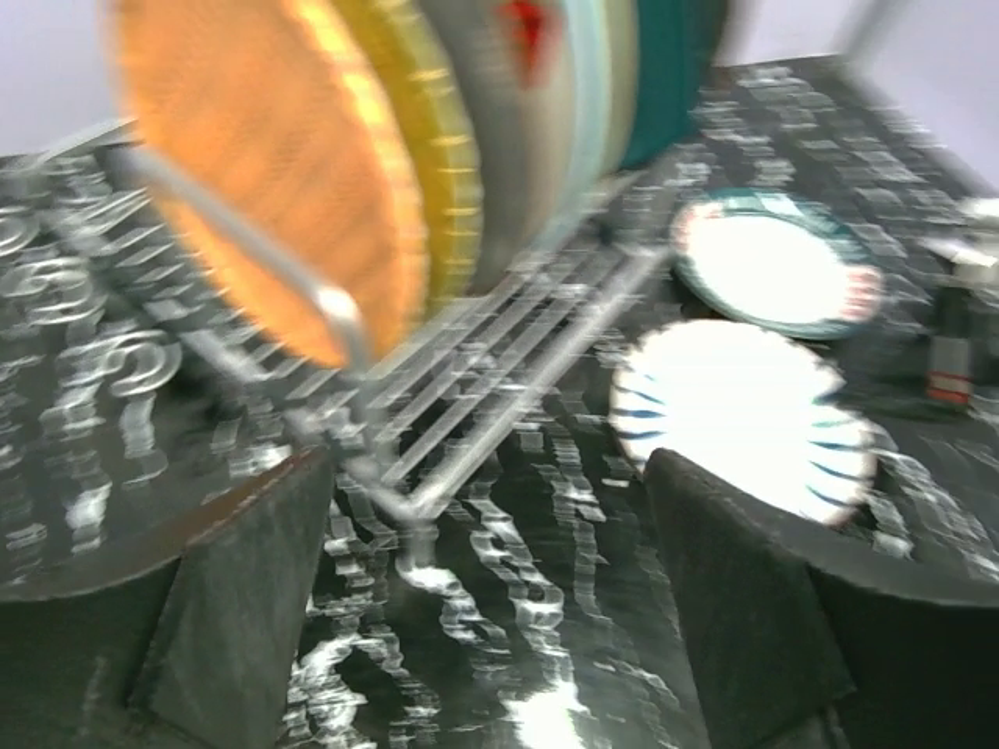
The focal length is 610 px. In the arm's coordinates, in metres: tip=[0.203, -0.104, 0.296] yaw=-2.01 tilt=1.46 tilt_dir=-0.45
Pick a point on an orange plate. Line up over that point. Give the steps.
Orange plate: pixel (258, 94)
Going straight down, the gripper lands at: (442, 662)
Error right in the picture ≈ -0.087 m
Error up in the picture ≈ 0.138 m
Picture right, in the arm's axes = (cos(yaw), sin(yaw)) = (cos(-2.01), sin(-2.01)) = (-0.425, -0.905)
Picture up, in the arm's axes = (-sin(yaw), cos(yaw)) = (0.905, -0.425)
Move = error right × picture right + error up × picture up = -0.087 × (-0.425, -0.905) + 0.138 × (0.905, -0.425) = (0.162, 0.020) m
New position = tip + move = (0.203, -0.104) + (0.162, 0.020) = (0.365, -0.084) m
Distance to move = √(0.162² + 0.020²) = 0.163 m
Lined up to begin with (within 0.02 m)? 0.163 ≥ 0.02, so no
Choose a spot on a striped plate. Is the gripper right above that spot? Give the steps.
Striped plate: pixel (734, 397)
Going straight down, the gripper lands at: (442, 662)
Error right in the picture ≈ 0.235 m
Error up in the picture ≈ 0.213 m
Picture right, in the arm's axes = (cos(yaw), sin(yaw)) = (cos(-2.01), sin(-2.01)) = (-0.425, -0.905)
Picture up, in the arm's axes = (-sin(yaw), cos(yaw)) = (0.905, -0.425)
Move = error right × picture right + error up × picture up = 0.235 × (-0.425, -0.905) + 0.213 × (0.905, -0.425) = (0.093, -0.303) m
New position = tip + move = (0.203, -0.104) + (0.093, -0.303) = (0.296, -0.407) m
Distance to move = √(0.093² + (-0.303)²) = 0.317 m
Lined up (within 0.02 m)? 0.317 ≥ 0.02, so no
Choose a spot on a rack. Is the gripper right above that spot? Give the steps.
Rack: pixel (504, 344)
Going straight down, the gripper lands at: (442, 662)
Error right in the picture ≈ 0.038 m
Error up in the picture ≈ 0.254 m
Picture right, in the arm's axes = (cos(yaw), sin(yaw)) = (cos(-2.01), sin(-2.01)) = (-0.425, -0.905)
Picture up, in the arm's axes = (-sin(yaw), cos(yaw)) = (0.905, -0.425)
Move = error right × picture right + error up × picture up = 0.038 × (-0.425, -0.905) + 0.254 × (0.905, -0.425) = (0.214, -0.142) m
New position = tip + move = (0.203, -0.104) + (0.214, -0.142) = (0.417, -0.246) m
Distance to move = √(0.214² + (-0.142)²) = 0.257 m
Lined up (within 0.02 m)? 0.257 ≥ 0.02, so no
